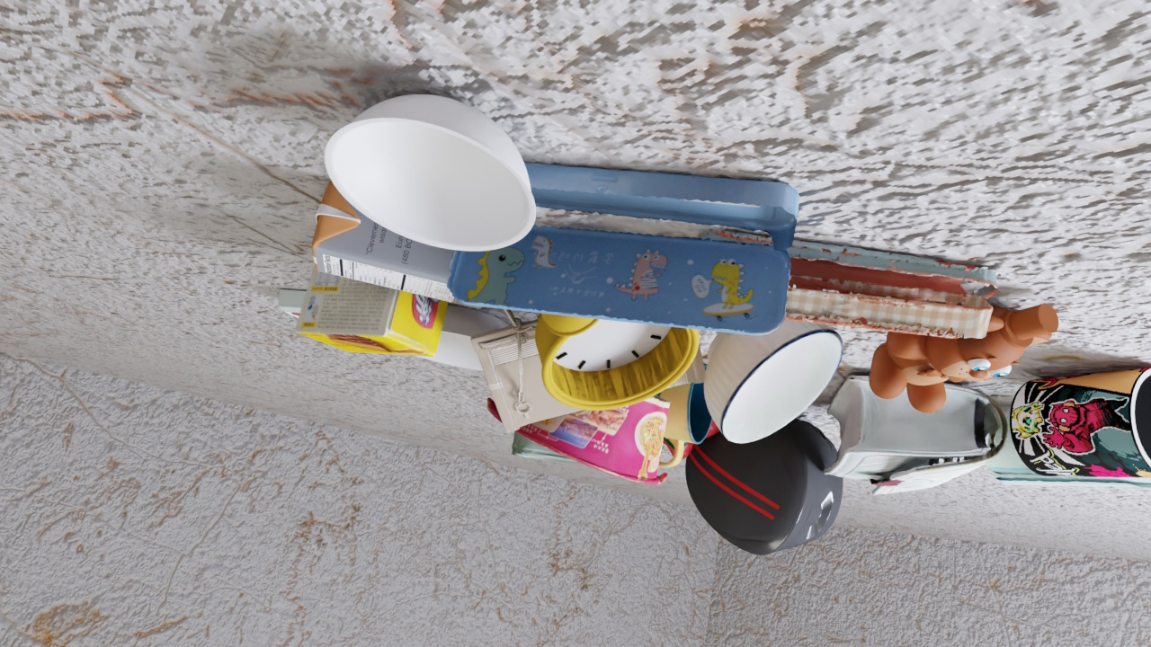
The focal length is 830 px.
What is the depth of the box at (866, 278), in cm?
52.0
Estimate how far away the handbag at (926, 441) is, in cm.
84.1
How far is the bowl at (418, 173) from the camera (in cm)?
43.1
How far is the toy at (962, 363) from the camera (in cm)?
57.1
